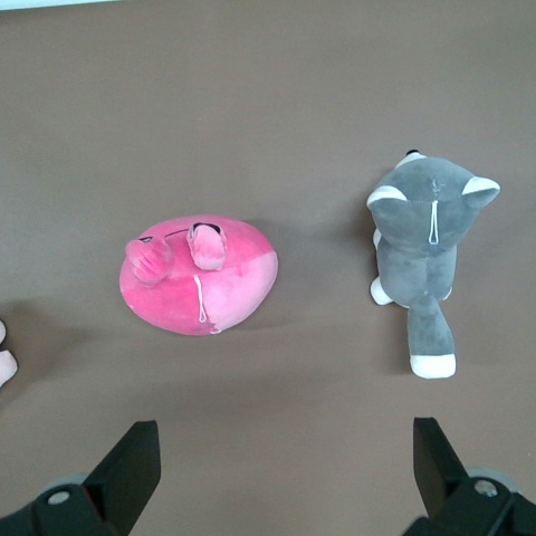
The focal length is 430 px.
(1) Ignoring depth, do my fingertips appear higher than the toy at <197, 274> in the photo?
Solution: No
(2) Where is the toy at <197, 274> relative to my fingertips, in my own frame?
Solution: Left: 0.111 m, then up: 0.021 m, then forward: 0.298 m
